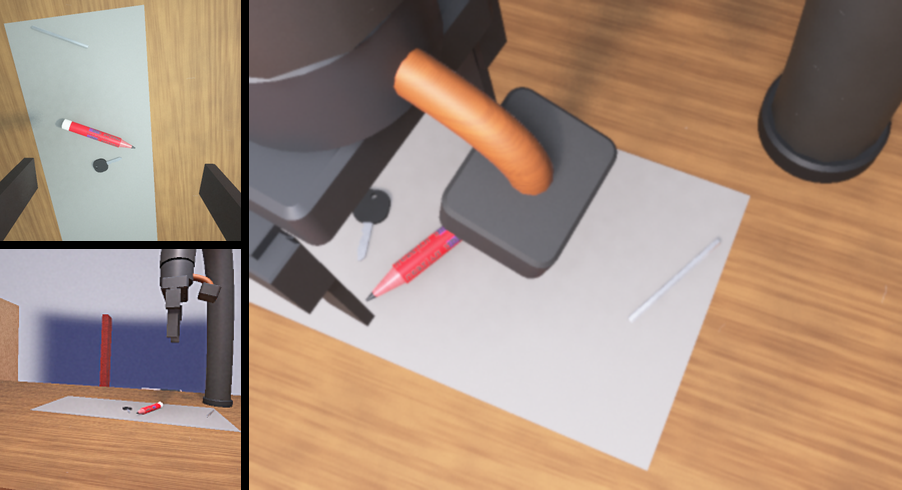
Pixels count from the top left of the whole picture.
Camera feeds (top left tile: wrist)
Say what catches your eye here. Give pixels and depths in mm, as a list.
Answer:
- marker (95,134): 278 mm
- key (103,164): 310 mm

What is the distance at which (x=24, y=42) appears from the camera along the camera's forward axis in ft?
0.81

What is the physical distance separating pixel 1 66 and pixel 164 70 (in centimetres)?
25.2

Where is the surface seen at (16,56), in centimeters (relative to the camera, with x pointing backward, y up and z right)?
(-25.5, 9.7, -15.8)

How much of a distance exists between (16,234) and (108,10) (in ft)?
1.54

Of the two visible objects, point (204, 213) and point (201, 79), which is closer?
point (201, 79)

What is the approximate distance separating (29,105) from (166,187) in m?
0.28

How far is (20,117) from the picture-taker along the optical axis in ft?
0.94

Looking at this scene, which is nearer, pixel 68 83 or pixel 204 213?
pixel 68 83

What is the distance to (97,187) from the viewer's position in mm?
330

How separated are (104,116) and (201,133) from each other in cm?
16.6

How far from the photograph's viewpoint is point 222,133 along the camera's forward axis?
0.29 meters

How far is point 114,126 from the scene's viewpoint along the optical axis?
11.39 inches

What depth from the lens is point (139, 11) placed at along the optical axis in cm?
23.4

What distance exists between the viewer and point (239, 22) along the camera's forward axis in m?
0.24

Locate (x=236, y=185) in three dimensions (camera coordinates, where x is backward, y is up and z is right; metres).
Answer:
(-0.325, -0.119, 0.214)

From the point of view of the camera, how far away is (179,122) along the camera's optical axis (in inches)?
11.29
